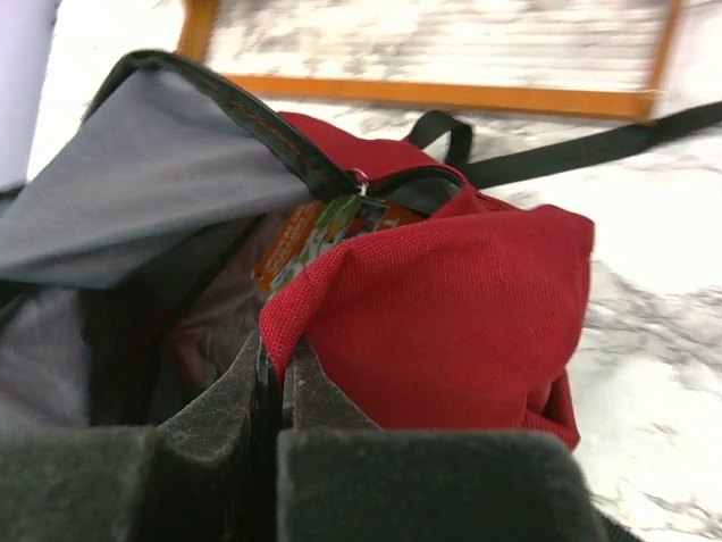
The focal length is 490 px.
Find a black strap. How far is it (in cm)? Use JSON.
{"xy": [435, 124], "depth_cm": 43.7}
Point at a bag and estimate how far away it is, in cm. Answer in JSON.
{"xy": [50, 303], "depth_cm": 23.7}
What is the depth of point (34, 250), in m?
0.210
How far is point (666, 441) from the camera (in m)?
0.349
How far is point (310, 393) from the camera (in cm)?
9.2
